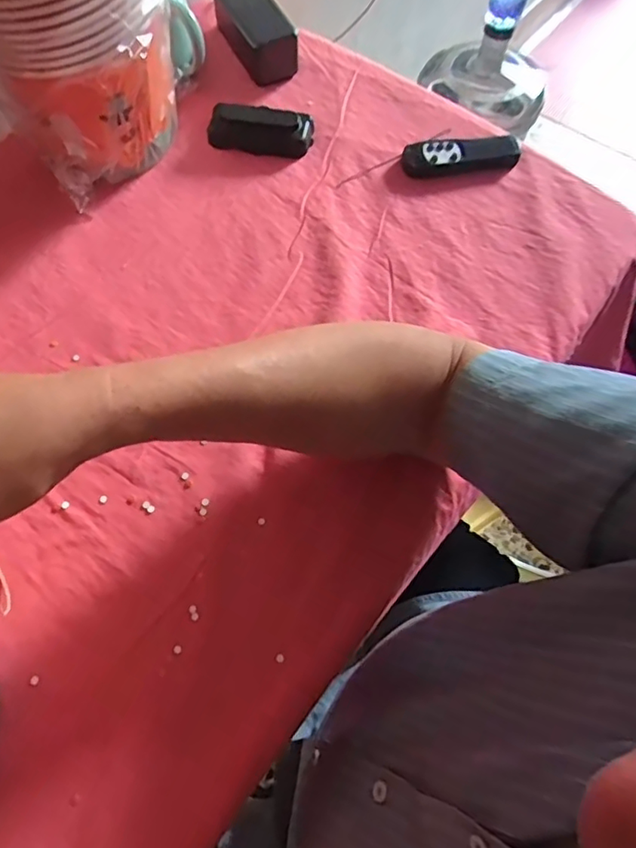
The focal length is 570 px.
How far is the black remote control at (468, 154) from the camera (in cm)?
56.9
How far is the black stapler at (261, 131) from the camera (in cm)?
58.8
